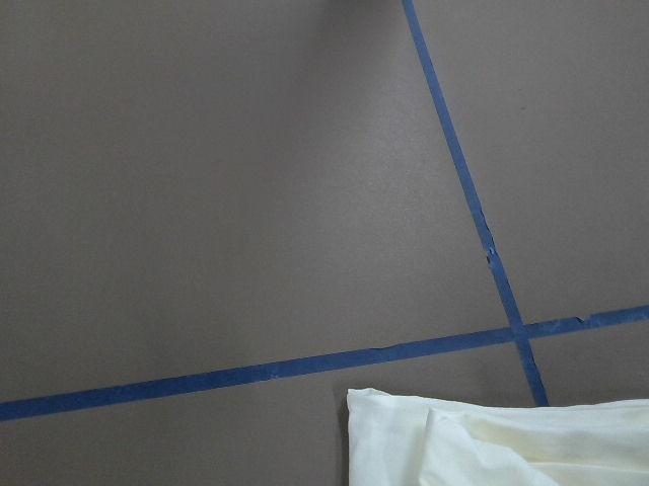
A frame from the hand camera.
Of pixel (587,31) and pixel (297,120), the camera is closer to pixel (297,120).
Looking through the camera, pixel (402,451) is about 10.8 inches away.
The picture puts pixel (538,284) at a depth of 13.3 inches.
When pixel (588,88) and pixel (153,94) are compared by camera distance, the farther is pixel (588,88).
